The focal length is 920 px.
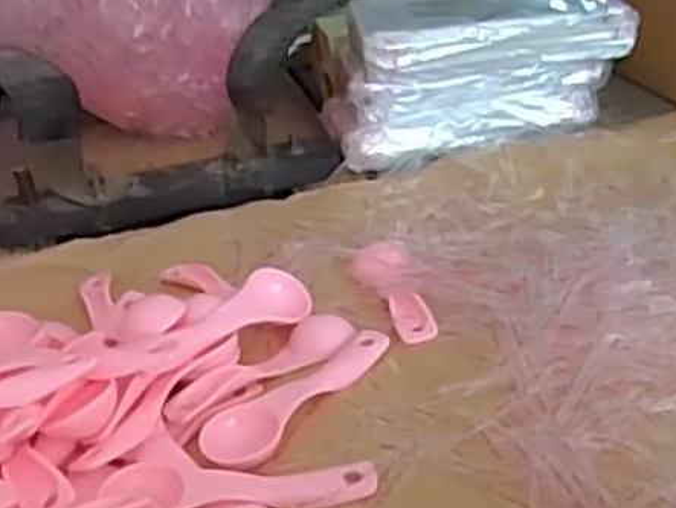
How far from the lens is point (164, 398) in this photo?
429 millimetres

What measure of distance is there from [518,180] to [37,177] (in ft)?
1.089

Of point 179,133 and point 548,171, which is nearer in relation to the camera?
point 548,171

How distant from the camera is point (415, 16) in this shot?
648 mm

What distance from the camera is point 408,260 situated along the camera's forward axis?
526 mm

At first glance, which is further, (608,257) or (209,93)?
(209,93)

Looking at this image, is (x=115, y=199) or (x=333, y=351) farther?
(x=115, y=199)

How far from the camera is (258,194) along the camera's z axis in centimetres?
66.4

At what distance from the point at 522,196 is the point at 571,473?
26.1 centimetres

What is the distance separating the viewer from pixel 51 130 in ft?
2.166

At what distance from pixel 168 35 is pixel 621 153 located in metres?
0.333

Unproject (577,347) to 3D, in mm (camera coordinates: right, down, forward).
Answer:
(111, 43, 422)

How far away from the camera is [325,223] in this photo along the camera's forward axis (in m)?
0.608

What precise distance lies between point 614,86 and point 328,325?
15.21 inches

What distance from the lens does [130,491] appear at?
371mm

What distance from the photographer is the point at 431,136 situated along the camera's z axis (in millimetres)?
676

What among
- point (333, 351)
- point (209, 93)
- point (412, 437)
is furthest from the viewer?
point (209, 93)

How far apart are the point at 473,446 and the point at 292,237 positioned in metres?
0.238

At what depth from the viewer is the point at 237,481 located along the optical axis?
1.255 ft

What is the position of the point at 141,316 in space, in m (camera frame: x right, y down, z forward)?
(-0.097, 0.031, 0.462)

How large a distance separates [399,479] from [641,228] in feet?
0.742

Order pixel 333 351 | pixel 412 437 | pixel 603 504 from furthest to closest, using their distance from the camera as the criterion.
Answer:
pixel 333 351 → pixel 412 437 → pixel 603 504

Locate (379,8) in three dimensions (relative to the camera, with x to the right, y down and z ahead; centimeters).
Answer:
(2.9, -17.5, 66.1)
